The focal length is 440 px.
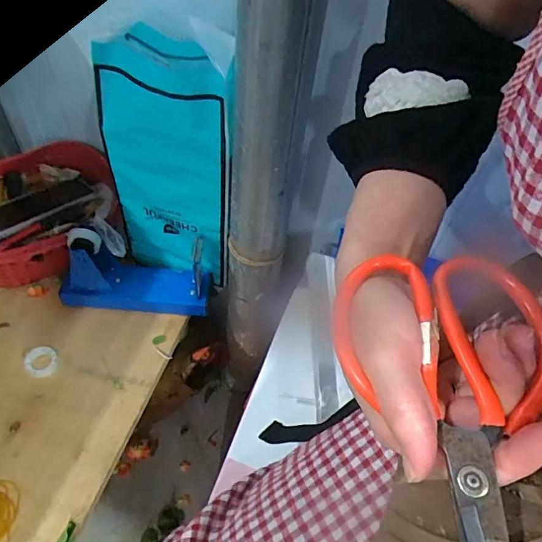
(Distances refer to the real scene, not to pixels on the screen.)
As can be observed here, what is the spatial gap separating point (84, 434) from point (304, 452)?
0.963 feet

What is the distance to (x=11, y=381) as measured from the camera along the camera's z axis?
0.544 metres

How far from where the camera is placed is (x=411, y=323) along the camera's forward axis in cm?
21.0

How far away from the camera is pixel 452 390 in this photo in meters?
0.237

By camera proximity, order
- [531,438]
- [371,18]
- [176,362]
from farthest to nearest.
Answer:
[176,362]
[371,18]
[531,438]

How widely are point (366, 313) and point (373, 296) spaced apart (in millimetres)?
11

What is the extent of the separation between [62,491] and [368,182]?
45.8 cm

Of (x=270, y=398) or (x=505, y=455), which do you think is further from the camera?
(x=270, y=398)

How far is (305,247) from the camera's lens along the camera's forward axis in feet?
2.180

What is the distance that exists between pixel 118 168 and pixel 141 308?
0.644 feet

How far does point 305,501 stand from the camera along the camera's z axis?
313 mm

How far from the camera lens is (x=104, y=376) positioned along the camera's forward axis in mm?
563

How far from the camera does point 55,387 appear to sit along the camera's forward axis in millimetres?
547

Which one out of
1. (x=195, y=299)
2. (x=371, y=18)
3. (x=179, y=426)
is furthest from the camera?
(x=179, y=426)

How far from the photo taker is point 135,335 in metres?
0.605

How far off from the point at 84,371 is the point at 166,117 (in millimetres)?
342

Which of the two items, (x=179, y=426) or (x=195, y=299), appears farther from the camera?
(x=179, y=426)

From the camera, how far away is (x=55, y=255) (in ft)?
1.917

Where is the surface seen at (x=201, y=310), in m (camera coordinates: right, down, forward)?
(-0.100, 0.057, 0.627)

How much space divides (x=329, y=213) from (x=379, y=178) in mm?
341

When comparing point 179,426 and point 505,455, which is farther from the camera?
point 179,426

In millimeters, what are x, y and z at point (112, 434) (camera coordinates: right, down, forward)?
(-188, 195, 519)

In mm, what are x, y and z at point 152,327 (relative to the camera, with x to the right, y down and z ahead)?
(-167, 79, 614)
